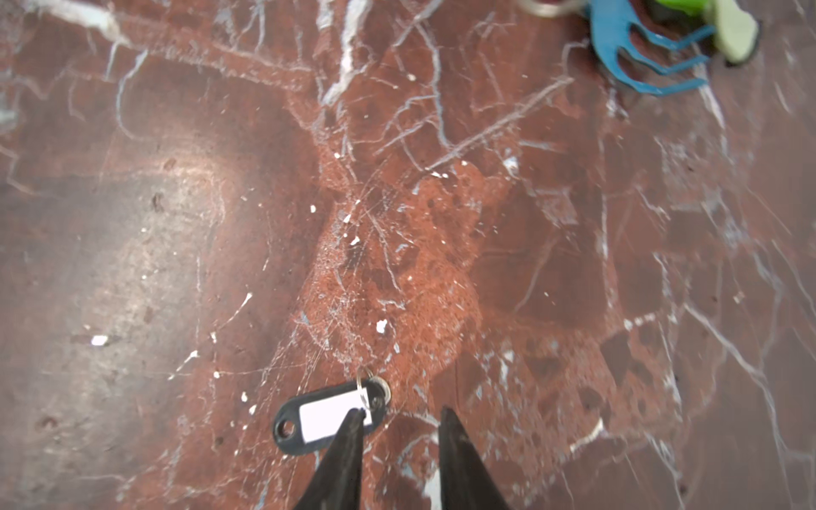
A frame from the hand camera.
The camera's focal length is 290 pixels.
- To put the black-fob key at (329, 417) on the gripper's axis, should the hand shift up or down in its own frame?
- down
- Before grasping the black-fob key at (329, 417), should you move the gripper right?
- no
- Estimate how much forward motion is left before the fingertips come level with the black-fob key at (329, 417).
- roughly 24 mm
